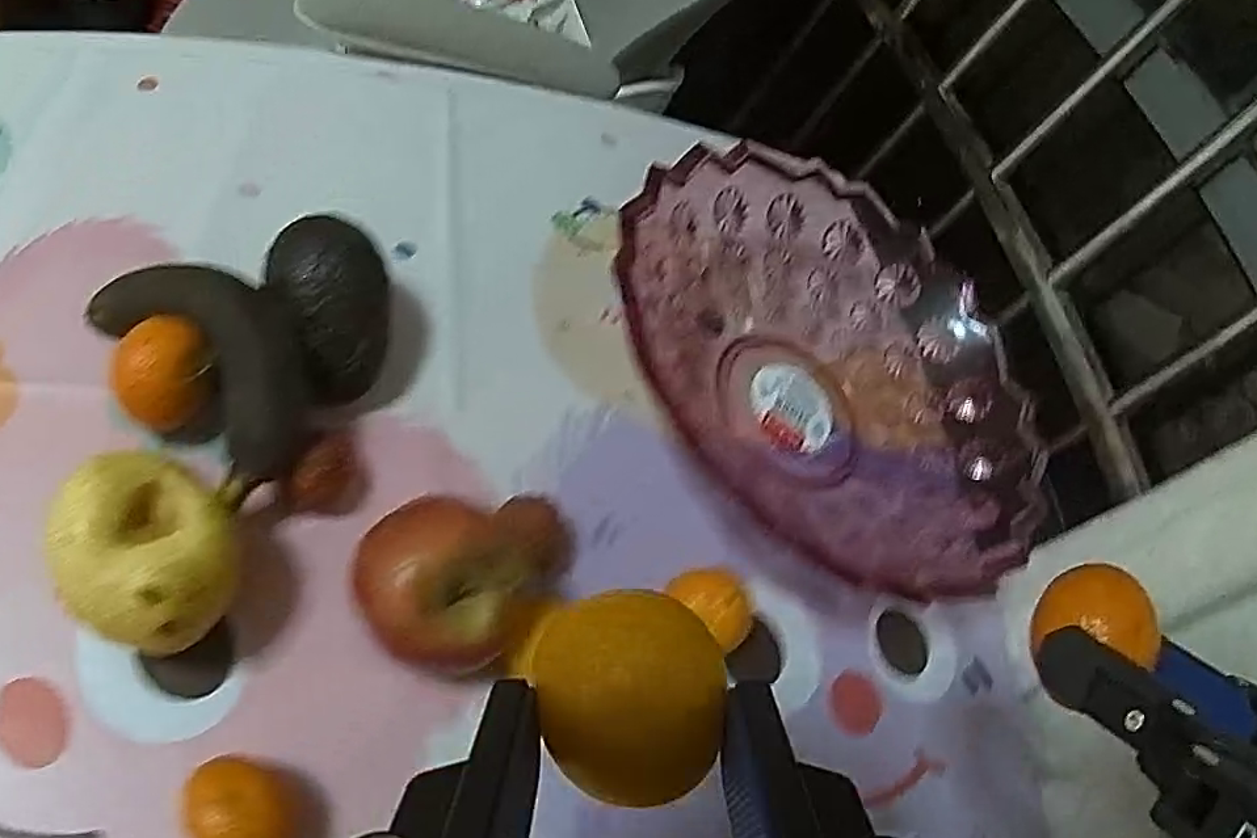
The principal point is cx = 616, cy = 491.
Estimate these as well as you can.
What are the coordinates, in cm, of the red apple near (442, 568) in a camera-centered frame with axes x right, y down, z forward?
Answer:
-5.9, 2.2, 26.8
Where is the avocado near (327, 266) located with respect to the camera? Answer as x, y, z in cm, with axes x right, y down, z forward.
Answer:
-11.8, -9.6, 30.5
